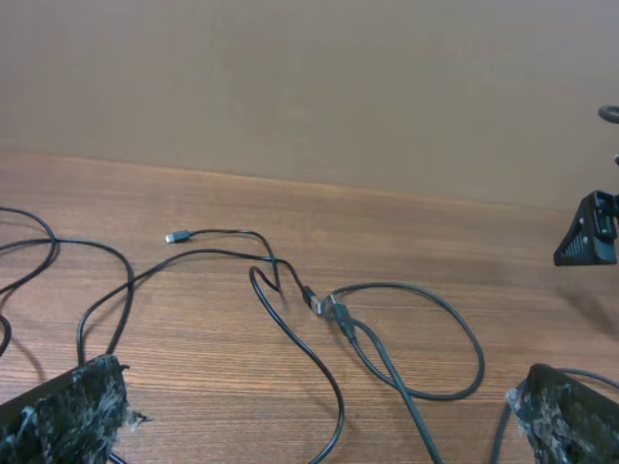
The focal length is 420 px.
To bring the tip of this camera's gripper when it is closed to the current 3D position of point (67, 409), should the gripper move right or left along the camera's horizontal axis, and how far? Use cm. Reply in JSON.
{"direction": "left", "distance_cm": 4.7}

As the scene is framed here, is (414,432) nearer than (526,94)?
Yes

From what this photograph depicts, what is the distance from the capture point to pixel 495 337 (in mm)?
380

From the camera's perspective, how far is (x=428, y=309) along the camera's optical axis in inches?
15.80

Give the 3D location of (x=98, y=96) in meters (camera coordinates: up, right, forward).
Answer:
(0.179, -0.277, 0.563)

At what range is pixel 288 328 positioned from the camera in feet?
1.16

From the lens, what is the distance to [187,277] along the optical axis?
0.40 metres

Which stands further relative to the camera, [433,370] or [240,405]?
[433,370]

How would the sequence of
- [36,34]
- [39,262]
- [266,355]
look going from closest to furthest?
[266,355], [39,262], [36,34]

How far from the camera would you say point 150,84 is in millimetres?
557

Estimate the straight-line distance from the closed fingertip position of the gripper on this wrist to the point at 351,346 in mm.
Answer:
261

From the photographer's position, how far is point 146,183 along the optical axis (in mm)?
556

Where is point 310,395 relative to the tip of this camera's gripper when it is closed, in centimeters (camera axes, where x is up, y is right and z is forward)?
(-8.3, -0.3, 20.5)

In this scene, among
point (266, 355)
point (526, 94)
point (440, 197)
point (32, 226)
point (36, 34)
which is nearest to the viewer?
point (266, 355)

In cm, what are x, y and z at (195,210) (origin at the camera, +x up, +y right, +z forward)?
(2.6, -13.7, 51.2)

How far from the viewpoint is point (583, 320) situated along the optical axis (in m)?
0.42

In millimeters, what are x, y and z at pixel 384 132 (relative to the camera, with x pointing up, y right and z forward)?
(144, 109, 599)

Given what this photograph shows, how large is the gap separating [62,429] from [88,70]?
1.902 ft

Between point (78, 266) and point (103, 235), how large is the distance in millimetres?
56

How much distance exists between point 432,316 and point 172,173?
40.4 cm

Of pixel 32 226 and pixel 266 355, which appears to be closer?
pixel 266 355

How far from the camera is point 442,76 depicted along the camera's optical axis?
22.17 inches

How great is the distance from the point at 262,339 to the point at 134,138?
38.9 cm

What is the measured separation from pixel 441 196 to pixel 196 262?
1.332 feet

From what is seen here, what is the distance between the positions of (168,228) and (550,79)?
0.55 metres

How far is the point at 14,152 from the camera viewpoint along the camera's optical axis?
1.910 feet

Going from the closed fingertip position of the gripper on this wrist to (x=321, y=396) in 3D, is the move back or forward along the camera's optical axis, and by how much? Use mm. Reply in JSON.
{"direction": "forward", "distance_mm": 205}
